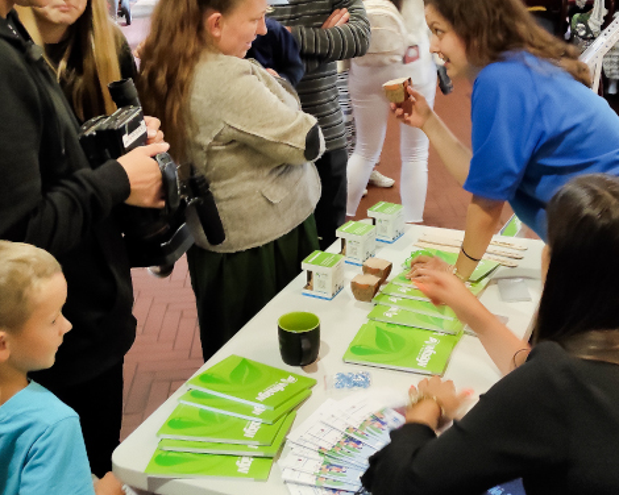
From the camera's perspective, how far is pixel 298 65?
9.14 ft

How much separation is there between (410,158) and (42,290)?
282 centimetres

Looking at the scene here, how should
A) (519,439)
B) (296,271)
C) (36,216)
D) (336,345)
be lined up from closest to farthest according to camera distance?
(519,439)
(36,216)
(336,345)
(296,271)

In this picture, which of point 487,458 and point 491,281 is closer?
point 487,458

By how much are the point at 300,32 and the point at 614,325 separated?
6.64ft

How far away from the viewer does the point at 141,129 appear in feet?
5.88

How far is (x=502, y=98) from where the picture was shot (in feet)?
6.49

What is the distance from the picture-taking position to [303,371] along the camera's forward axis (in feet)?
6.11

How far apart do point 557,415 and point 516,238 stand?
1316 mm

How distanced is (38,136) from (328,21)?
5.85ft

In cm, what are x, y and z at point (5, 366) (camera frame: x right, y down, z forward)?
(-57, 22, 157)

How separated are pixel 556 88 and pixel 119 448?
1.39 meters

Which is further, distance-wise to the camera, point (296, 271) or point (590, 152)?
point (296, 271)

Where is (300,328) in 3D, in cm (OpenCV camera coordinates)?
(-2, 19, 186)

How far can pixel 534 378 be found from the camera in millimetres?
1177

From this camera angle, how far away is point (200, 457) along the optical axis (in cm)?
163

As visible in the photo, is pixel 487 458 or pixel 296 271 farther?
pixel 296 271

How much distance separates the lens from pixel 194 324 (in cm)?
375

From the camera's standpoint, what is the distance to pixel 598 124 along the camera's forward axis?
2.03 metres

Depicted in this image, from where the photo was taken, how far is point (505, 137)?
6.49ft

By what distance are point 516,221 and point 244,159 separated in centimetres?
119

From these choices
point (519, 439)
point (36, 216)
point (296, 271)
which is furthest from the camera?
point (296, 271)

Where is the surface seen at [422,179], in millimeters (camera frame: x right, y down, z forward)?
(611, -367, 4140)
